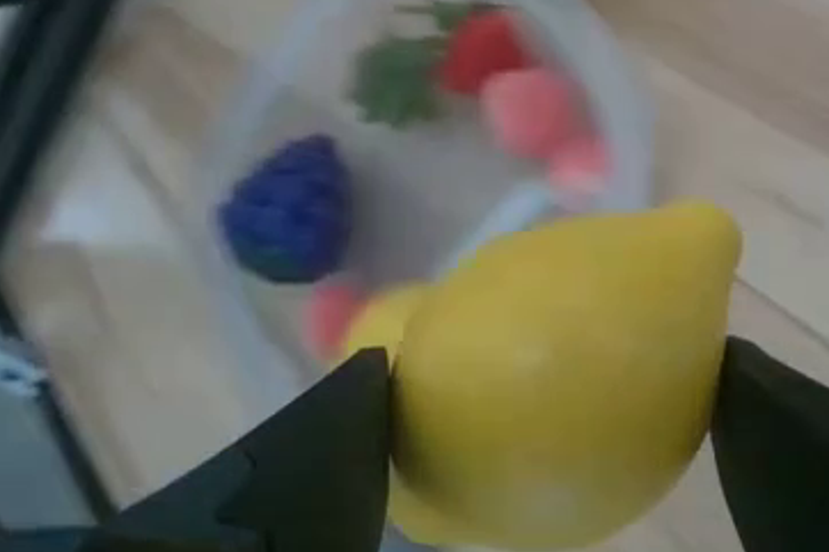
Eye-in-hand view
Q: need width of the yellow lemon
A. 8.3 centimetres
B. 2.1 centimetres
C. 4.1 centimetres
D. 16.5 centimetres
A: C.
